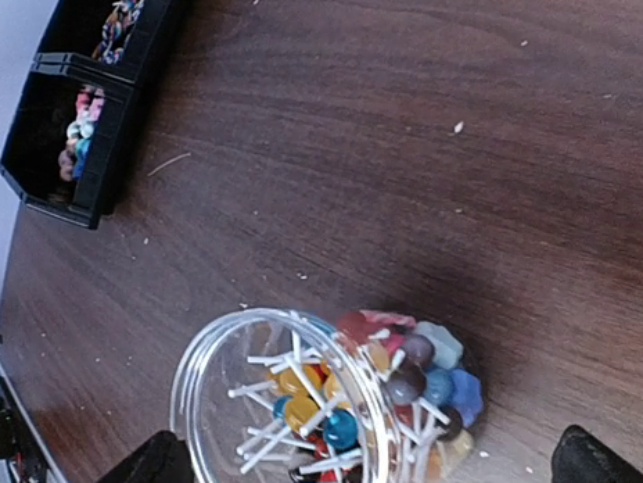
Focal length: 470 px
Tell me the distance from the camera to point x=609, y=233.

About 16.6 centimeters.

Give me the range from the camera to point x=94, y=285.

About 39.7 centimeters.

In this picture, how far from the camera is point x=275, y=410?

About 18.5 centimeters.

Distance of point x=81, y=253 from the lens?

About 42.3 centimeters.

From the viewpoint of this shot, is point x=535, y=350 under 11 centimeters away? Yes or no?

No.

I need to know if point x=488, y=422 is closer than 13 centimeters to the camera. Yes or no?

No.

Please report the distance between the lens and point x=17, y=471.

About 48.1 centimeters.

What's the 3D distance point x=488, y=422 to point x=275, y=410?

About 9.1 centimeters.

